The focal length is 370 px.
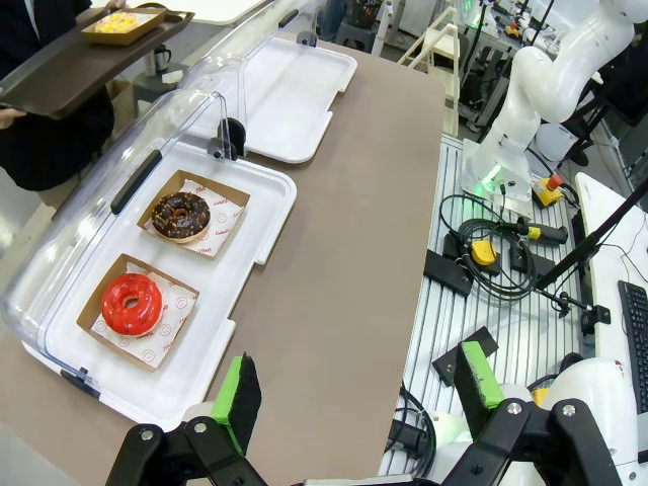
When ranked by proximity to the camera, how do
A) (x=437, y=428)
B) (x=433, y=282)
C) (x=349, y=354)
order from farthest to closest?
(x=433, y=282)
(x=437, y=428)
(x=349, y=354)

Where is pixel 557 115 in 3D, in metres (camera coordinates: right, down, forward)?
(0.515, -0.292, 0.658)

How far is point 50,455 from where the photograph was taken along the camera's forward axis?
1.127 ft

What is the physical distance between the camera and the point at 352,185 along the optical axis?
683 mm

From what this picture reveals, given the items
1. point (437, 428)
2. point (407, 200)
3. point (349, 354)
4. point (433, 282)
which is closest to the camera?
point (349, 354)

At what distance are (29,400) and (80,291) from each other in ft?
0.628

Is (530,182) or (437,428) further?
(530,182)

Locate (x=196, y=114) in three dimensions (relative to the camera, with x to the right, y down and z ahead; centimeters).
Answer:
(-17.5, -18.5, 46.5)

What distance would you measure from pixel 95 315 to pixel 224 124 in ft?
1.199

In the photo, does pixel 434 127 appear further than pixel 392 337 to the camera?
Yes

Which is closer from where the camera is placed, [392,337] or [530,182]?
[392,337]

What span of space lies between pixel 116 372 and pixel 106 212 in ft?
0.741

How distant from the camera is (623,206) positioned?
19.05 inches

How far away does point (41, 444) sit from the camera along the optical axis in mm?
347

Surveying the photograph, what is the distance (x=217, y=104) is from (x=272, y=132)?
16.3 cm

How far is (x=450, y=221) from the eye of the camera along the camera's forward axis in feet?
2.894

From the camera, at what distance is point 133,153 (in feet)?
1.326

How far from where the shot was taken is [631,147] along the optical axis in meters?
2.570

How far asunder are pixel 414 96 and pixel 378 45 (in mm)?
1442

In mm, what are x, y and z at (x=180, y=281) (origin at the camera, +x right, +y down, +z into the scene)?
(-203, 48, 493)

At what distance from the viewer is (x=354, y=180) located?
690 millimetres

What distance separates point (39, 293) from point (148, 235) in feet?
0.832

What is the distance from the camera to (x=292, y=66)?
86.3 cm
